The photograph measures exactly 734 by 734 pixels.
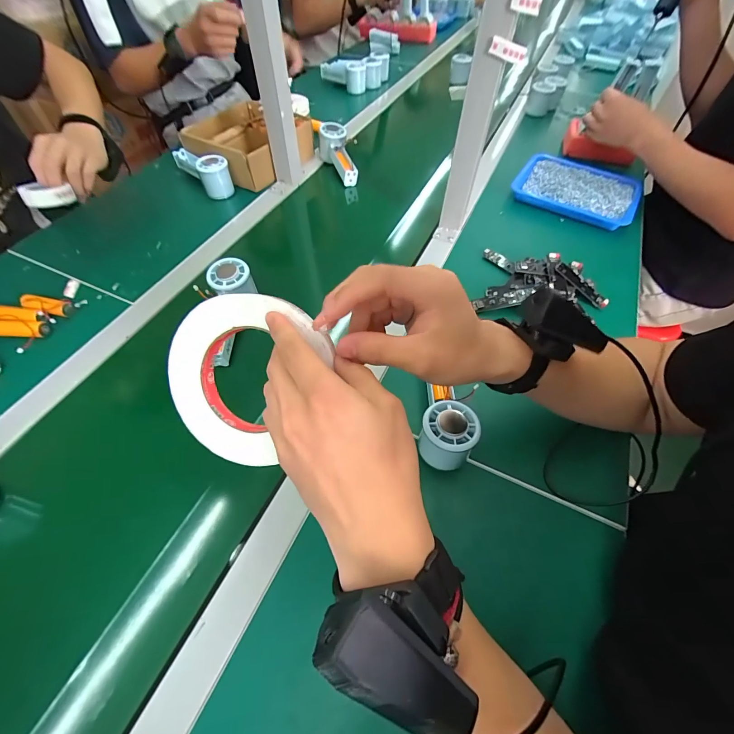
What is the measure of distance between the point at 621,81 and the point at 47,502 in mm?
1617

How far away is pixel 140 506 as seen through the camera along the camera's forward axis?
1030 millimetres

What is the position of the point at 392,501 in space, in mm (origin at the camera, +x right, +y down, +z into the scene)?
(14, 72, 183)

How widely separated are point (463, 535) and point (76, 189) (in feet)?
2.321

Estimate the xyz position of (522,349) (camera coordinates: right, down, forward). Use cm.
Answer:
(12.6, -1.4, 27.5)

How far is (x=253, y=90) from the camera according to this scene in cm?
107.8

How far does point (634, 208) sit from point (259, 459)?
753 millimetres

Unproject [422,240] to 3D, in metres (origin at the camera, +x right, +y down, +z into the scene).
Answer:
(0.266, -0.610, 1.637)

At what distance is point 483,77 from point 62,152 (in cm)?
58.9

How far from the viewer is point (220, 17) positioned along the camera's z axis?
2.090 feet

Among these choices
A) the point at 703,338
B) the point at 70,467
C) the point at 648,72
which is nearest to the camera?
the point at 703,338

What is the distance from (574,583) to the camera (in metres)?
0.322

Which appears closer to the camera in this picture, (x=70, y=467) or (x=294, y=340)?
(x=294, y=340)

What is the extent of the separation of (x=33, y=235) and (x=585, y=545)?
93.6 cm

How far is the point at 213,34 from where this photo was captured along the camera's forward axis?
25.96 inches

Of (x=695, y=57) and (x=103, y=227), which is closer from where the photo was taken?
(x=103, y=227)

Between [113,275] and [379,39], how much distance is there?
4.074 ft

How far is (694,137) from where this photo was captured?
0.599m

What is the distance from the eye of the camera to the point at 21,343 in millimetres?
471

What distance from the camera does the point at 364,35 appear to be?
4.423 ft

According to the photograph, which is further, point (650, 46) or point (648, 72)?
point (650, 46)

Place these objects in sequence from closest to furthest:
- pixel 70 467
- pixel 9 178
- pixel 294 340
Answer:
1. pixel 294 340
2. pixel 9 178
3. pixel 70 467

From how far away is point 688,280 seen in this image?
0.660m
